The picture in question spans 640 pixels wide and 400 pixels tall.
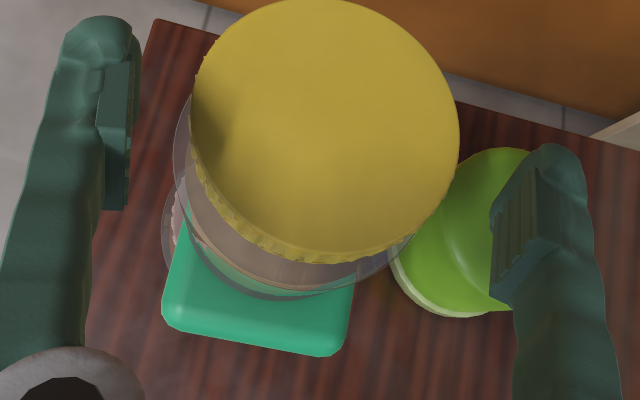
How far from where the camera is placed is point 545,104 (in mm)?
1111

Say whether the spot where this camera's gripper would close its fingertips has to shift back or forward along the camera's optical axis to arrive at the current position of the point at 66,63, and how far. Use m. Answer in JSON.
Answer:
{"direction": "back", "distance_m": 0.030}

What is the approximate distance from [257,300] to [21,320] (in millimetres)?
169

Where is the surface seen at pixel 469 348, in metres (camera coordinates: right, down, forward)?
(0.131, 0.130, 0.437)

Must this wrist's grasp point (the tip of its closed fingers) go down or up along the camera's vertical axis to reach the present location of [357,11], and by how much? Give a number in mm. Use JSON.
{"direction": "up", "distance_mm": 36}

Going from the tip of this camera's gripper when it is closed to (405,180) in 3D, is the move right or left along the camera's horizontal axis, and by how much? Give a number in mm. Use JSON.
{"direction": "right", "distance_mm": 20}

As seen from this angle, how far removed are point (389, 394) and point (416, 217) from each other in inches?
12.63

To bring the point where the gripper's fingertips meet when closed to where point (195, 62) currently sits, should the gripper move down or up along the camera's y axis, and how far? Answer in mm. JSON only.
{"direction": "up", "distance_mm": 105}

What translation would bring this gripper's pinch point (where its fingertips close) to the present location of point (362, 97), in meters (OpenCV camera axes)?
(0.008, -0.010, 0.006)

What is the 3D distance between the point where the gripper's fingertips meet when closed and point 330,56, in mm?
23

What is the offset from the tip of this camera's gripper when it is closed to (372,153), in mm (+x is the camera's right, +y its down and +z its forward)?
(11, 6, 2)

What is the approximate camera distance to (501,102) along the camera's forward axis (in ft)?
3.568

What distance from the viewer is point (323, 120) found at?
13.6 cm

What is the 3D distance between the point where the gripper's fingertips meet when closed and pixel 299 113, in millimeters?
10

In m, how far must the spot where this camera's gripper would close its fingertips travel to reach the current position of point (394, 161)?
0.019

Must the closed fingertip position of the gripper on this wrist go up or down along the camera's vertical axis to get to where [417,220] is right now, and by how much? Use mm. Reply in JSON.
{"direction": "down", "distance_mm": 25}

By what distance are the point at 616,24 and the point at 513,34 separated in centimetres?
16.4

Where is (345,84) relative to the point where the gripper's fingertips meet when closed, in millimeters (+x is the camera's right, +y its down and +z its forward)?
(3, -13, 5)

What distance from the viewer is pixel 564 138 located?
1.679 feet

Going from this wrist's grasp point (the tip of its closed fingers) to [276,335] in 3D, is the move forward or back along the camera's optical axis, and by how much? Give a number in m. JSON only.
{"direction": "forward", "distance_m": 0.093}
